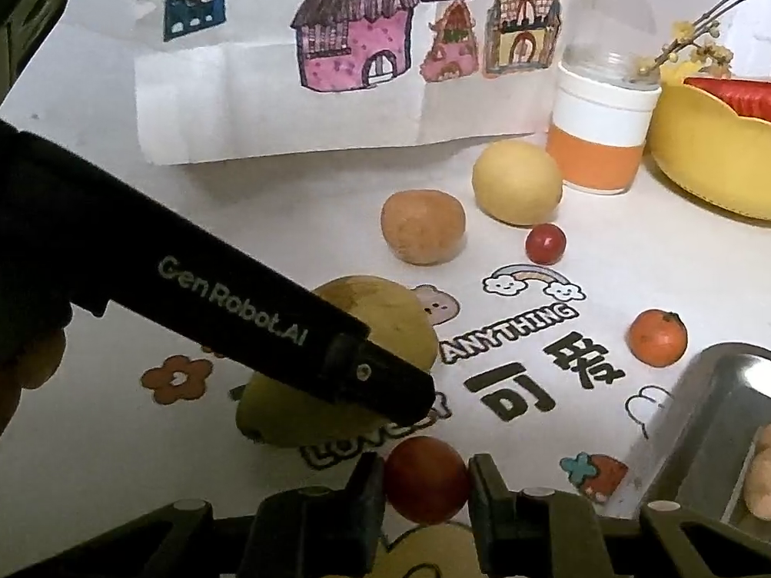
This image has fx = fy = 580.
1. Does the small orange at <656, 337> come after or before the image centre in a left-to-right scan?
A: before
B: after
B
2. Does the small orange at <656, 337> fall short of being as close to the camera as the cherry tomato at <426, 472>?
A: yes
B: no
A
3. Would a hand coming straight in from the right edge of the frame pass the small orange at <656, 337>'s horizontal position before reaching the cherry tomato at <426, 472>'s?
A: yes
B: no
A
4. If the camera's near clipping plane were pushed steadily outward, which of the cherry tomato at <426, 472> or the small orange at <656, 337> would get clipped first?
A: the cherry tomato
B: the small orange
A
